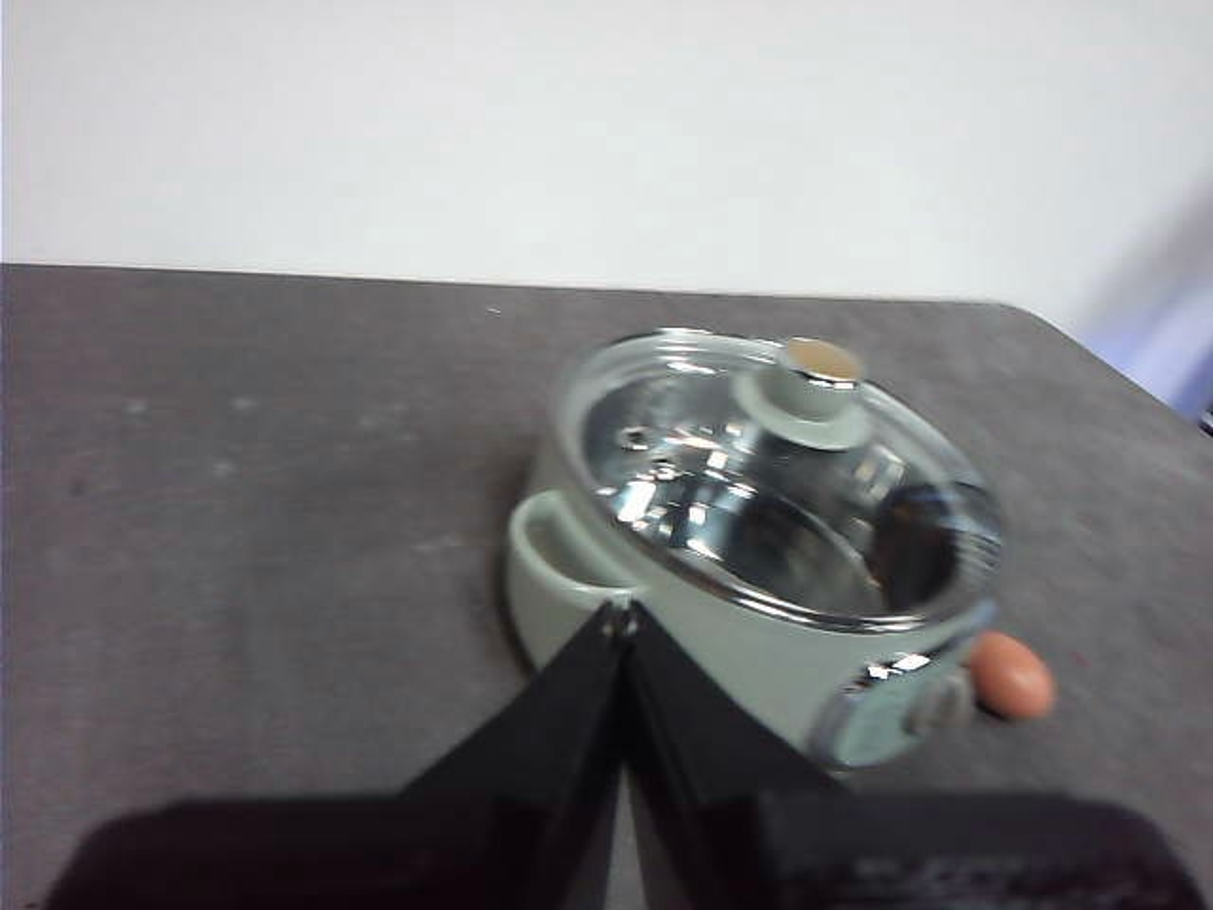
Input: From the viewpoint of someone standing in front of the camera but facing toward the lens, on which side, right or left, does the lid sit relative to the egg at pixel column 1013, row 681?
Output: right
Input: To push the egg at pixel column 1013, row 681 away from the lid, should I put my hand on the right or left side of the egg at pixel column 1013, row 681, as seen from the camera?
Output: left
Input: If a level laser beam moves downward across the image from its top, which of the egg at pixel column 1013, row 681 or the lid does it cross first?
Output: the lid
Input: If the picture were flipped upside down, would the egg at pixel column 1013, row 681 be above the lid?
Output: yes
